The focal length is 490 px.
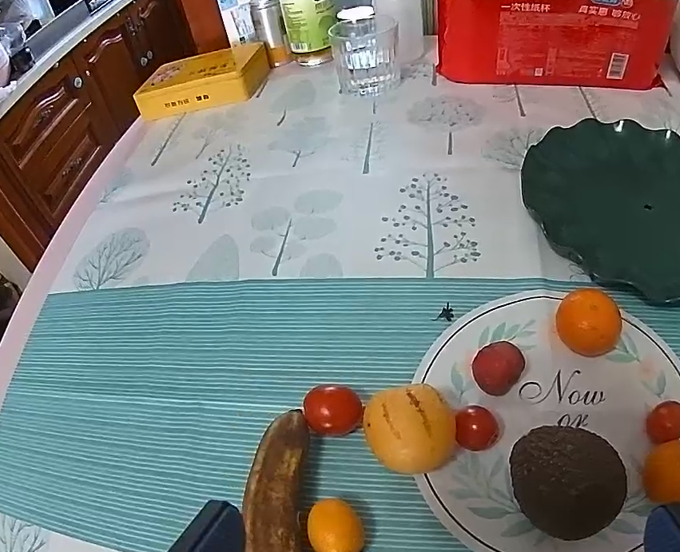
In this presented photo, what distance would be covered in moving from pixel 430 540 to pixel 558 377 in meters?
0.14

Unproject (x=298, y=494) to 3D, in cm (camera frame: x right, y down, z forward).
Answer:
(-2.8, 12.4, 26.4)

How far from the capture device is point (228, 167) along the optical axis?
20.90 inches

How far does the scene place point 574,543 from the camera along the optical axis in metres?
0.23

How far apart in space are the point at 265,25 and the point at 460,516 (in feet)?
2.20

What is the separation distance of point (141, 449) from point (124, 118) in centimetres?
169.0

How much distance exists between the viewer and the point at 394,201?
437mm

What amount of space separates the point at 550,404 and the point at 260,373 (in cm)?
20.2

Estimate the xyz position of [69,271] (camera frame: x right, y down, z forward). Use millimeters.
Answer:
(-300, -19, 487)

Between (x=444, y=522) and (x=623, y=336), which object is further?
(x=623, y=336)

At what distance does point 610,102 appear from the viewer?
506mm

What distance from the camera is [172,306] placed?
0.41 metres

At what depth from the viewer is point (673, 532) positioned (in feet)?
0.24

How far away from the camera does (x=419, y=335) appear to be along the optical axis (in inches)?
13.36

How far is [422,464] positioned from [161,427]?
198 millimetres

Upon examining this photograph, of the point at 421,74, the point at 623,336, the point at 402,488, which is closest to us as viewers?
the point at 402,488

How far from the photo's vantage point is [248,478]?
0.27 meters

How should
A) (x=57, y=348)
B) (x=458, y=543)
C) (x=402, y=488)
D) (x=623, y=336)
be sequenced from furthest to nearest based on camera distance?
(x=57, y=348) > (x=623, y=336) > (x=402, y=488) > (x=458, y=543)

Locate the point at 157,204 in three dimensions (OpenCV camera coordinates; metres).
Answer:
(-0.203, -0.085, 0.518)

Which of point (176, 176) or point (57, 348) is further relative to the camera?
point (176, 176)

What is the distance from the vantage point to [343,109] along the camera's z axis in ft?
1.86

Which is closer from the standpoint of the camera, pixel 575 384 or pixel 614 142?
pixel 575 384

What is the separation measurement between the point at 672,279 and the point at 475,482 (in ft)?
0.74
